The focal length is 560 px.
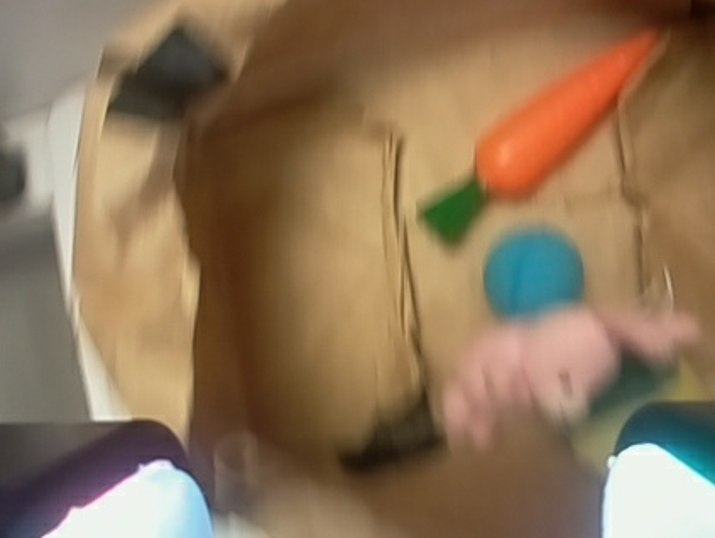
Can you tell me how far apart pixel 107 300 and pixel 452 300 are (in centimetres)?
14.5

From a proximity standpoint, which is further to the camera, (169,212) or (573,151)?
(573,151)

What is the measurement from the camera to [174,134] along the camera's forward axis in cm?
17.3

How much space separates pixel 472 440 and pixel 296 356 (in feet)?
0.290

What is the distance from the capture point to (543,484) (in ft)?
0.760

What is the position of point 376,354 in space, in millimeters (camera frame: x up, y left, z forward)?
(-39, -8, 257)

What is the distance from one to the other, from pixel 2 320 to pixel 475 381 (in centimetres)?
28.1

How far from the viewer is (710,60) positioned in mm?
225

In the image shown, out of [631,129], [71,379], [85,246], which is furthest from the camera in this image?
[71,379]

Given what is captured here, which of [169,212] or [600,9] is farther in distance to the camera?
[600,9]

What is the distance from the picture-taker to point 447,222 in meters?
0.251

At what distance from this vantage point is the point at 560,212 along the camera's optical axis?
0.246 metres

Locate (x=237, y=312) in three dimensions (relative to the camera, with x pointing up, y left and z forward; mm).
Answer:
(-21, 57, 269)

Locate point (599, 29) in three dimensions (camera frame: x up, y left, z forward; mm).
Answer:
(107, -108, 239)

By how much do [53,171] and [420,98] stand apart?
20.2cm

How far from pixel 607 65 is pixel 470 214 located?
0.086 m

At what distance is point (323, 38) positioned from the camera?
0.247 meters

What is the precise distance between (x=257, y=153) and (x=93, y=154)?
0.110 m

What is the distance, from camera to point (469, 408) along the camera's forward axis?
22.7 cm

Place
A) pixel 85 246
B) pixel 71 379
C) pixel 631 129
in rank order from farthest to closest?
pixel 71 379, pixel 631 129, pixel 85 246

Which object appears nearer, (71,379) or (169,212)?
(169,212)

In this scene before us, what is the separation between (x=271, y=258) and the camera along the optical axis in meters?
0.267

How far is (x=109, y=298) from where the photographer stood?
16.8 centimetres
